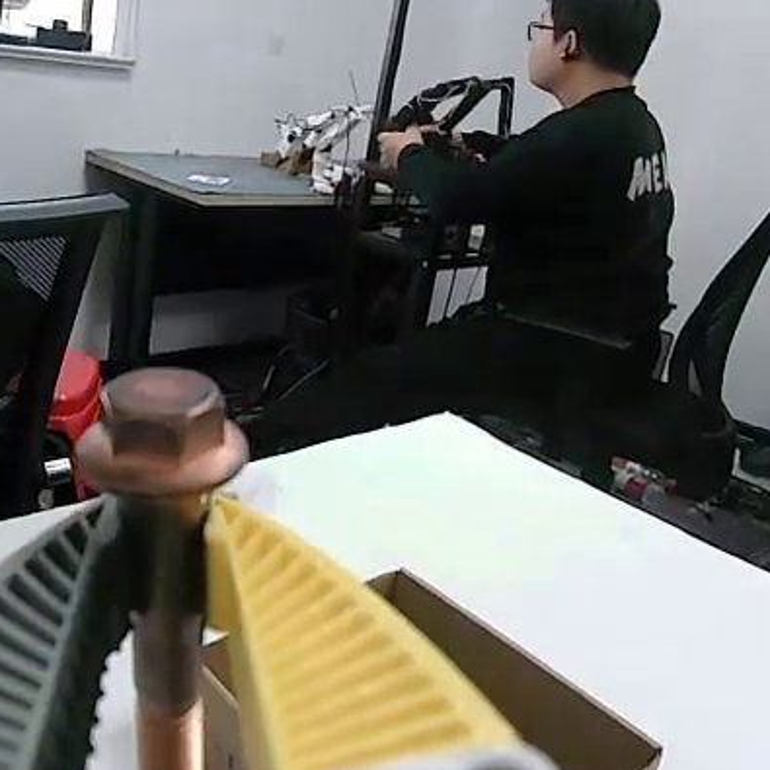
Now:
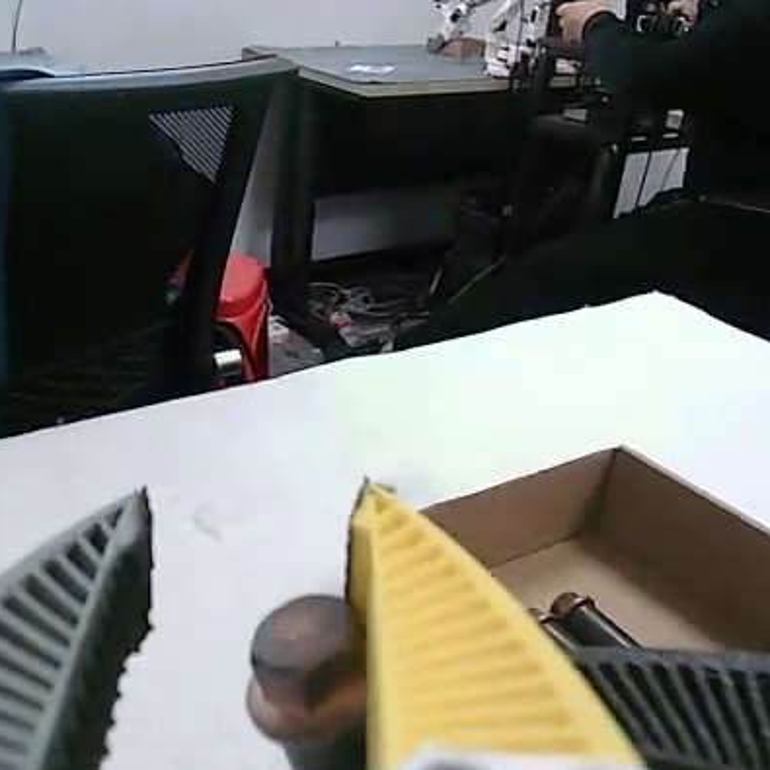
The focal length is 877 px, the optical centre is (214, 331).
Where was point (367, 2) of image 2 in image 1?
[205, 115]
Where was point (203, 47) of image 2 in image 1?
[46, 147]
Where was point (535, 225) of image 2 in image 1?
[355, 330]
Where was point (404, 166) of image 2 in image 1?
[238, 269]
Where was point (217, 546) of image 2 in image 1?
hidden
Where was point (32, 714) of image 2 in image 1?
on the gripper
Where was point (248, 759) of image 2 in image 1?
out of view
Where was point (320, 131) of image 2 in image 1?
[159, 233]
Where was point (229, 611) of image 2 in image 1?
hidden
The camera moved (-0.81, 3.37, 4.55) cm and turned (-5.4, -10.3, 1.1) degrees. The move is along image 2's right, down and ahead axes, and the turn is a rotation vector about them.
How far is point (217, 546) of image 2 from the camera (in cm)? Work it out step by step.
Same point in image 1: hidden, so can't triangulate
Depth by eye ~ 46.1 cm
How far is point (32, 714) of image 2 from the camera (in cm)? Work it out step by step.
Same point in image 1: it moves with the camera, so can't triangulate
Depth by eye ~ 8.5 cm
